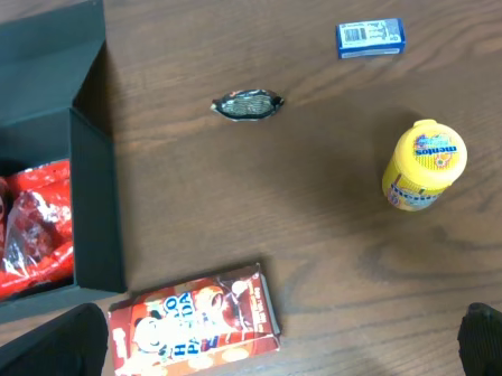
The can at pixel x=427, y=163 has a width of 2.2 in.
